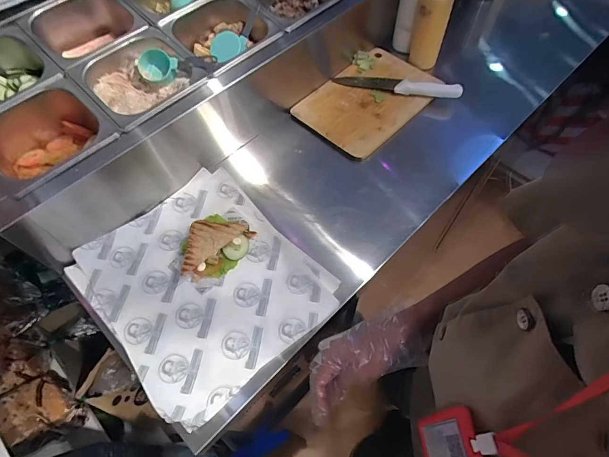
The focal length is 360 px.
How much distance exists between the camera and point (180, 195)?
694 mm

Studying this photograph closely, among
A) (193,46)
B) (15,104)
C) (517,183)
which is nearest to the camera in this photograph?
(15,104)

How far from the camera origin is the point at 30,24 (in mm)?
656

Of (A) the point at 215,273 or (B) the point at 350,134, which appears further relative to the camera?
(B) the point at 350,134

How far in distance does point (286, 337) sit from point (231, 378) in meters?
0.098

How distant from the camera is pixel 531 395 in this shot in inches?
10.35

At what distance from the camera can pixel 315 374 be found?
462mm

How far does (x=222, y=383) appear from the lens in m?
0.513

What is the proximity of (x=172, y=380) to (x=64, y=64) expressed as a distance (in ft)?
1.789

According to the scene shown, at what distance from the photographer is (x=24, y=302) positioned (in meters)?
0.897

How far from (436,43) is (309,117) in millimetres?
357

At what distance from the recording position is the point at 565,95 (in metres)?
1.401

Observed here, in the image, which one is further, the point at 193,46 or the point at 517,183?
the point at 517,183

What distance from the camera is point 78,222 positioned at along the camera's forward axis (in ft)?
2.204

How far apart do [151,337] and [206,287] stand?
10.9 centimetres

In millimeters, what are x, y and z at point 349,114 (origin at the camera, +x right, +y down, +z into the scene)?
(94, -237, 783)

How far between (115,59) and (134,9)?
10.2 cm

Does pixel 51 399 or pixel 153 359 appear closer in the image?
pixel 153 359

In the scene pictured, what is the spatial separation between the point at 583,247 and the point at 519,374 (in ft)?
0.357

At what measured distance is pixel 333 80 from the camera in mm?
844

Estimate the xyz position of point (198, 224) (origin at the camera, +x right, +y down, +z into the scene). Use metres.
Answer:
(-0.174, -0.004, 0.600)

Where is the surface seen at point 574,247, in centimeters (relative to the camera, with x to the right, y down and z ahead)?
(18.3, 1.4, 24.4)

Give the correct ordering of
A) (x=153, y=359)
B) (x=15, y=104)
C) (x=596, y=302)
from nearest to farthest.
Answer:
(x=596, y=302), (x=153, y=359), (x=15, y=104)
